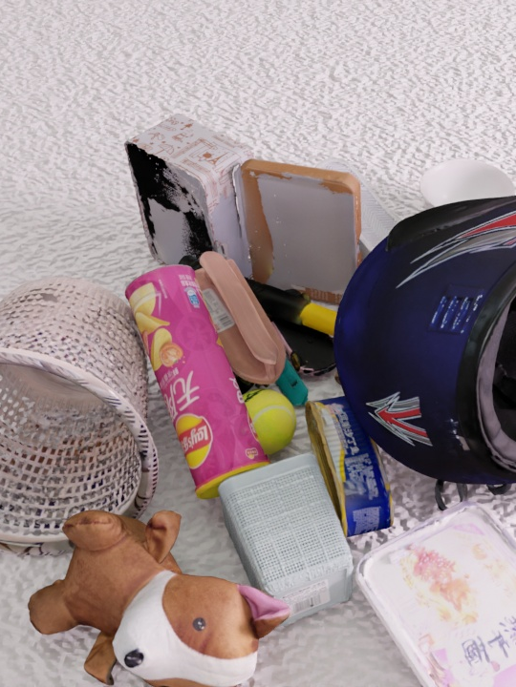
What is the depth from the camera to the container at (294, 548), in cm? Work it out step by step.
Edge pixels: (261, 466), (317, 612)
Real size across the line of sight ≈ 13.5 cm
Apparent size = √((317 − 261)² + (612 − 466)²) = 156 px
Focal length ≈ 880 px
Distance = focal length × real size / apparent size = 880 × 13.5 / 156 = 76.2 cm
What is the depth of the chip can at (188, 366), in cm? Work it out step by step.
Edge pixels: (150, 271), (232, 476)
Real size across the line of sight ≈ 20.4 cm
Apparent size = √((232 − 150)² + (476 − 271)²) = 221 px
Distance = focal length × real size / apparent size = 880 × 20.4 / 221 = 81.2 cm
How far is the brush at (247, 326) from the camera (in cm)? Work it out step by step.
Edge pixels: (212, 251), (272, 383)
Real size across the line of sight ≈ 14.4 cm
Apparent size = √((272 − 212)² + (383 − 251)²) = 145 px
Distance = focal length × real size / apparent size = 880 × 14.4 / 145 = 87.4 cm
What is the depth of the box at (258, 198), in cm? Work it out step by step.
Edge pixels: (131, 173), (362, 230)
Real size across the line of sight ≈ 26.6 cm
Apparent size = √((362 − 131)² + (230 − 173)²) = 238 px
Distance = focal length × real size / apparent size = 880 × 26.6 / 238 = 98.4 cm
